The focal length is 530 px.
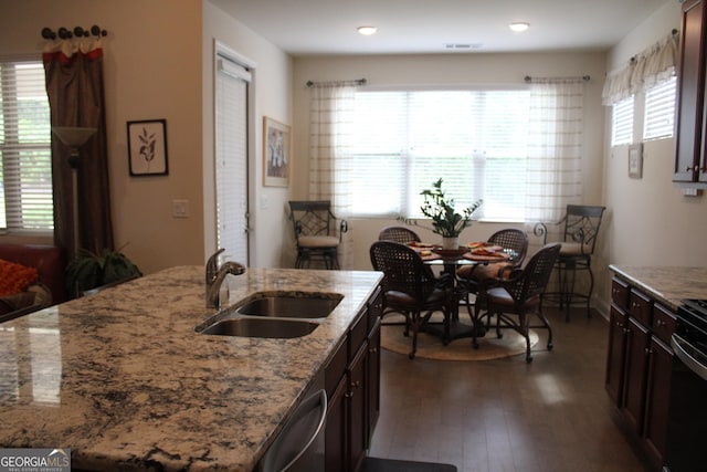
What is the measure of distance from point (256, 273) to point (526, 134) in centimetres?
416

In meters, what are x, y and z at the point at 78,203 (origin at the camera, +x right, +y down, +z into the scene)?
(-2.07, -0.24, 3.97)

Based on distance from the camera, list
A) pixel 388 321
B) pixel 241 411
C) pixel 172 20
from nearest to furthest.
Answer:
pixel 241 411 → pixel 172 20 → pixel 388 321

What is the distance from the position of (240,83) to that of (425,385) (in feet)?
10.1

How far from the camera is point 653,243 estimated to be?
4156 mm

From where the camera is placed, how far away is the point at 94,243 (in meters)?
4.03

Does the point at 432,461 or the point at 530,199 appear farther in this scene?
the point at 530,199

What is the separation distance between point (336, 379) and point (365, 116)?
471cm

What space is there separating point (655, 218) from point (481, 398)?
2105mm

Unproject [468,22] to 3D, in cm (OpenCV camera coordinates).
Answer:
(100, -185, 457)

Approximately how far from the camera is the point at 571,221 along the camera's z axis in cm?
567

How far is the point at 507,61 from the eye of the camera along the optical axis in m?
5.75

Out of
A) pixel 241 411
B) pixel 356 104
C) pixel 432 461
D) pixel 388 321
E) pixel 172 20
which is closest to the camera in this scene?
pixel 241 411

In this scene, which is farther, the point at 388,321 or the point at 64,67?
the point at 388,321

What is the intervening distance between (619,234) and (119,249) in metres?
4.47

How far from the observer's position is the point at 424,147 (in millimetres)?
5988

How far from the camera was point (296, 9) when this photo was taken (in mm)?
4238

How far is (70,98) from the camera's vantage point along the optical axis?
392cm

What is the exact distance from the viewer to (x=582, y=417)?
3027 millimetres

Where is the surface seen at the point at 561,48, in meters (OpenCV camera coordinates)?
(2.15, -1.94, 5.46)

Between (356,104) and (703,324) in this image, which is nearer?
(703,324)

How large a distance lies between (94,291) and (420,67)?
4551 mm

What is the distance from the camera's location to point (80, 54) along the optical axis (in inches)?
154
